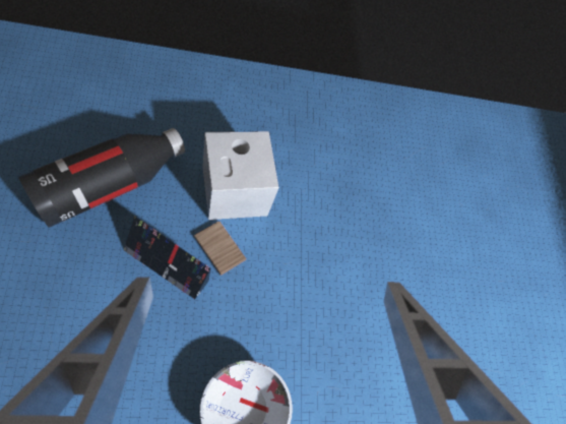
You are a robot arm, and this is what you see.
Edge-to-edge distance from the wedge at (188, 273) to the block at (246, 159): 6.0 cm
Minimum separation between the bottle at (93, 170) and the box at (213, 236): 7.6 cm
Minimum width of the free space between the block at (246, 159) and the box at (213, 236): 0.5 cm
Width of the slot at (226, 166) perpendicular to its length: 1.1 cm
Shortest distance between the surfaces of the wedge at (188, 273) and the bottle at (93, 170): 3.9 cm
